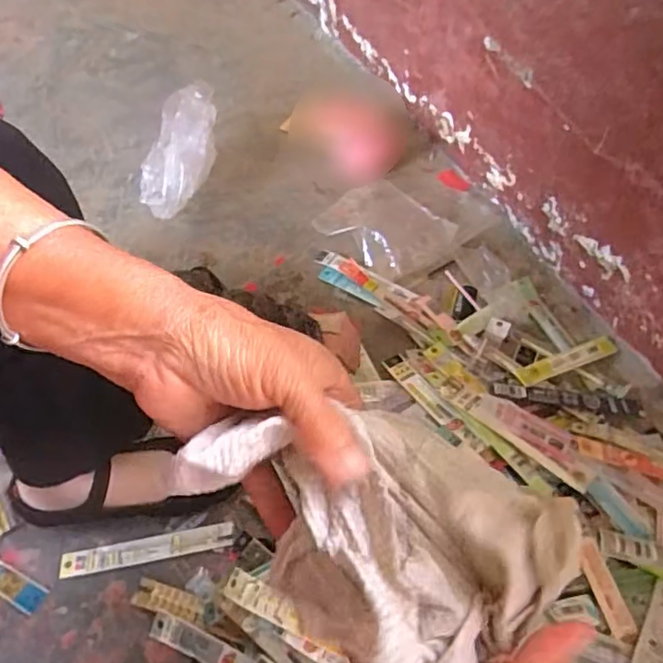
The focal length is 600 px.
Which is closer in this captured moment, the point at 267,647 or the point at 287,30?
the point at 267,647

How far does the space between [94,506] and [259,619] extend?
0.199 meters

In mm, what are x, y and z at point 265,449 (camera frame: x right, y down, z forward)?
(-27, 48, 243)

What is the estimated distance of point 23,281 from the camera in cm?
24.6

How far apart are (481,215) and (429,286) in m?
0.153

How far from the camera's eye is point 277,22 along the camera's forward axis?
1358 mm

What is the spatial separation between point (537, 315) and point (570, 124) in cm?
23.4

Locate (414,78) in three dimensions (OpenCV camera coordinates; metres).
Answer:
(0.140, -0.428, 1.009)

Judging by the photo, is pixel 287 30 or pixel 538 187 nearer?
pixel 538 187

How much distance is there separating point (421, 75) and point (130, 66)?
624 mm

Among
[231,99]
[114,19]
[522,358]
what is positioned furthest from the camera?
[114,19]

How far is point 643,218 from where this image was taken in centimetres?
63.6

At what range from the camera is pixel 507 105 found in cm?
77.7

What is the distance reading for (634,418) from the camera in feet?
2.200

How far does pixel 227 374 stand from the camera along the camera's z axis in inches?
9.27

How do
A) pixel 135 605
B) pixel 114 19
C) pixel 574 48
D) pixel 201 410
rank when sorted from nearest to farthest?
pixel 201 410, pixel 135 605, pixel 574 48, pixel 114 19

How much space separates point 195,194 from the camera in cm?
96.7

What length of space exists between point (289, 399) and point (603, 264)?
0.595m

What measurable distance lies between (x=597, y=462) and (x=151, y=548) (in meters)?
0.466

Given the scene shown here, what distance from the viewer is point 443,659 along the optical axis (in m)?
0.218

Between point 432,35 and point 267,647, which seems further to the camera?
point 432,35

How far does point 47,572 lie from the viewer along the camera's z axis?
2.007ft

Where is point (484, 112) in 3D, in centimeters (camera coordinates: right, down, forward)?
(21.6, -30.9, 83.9)
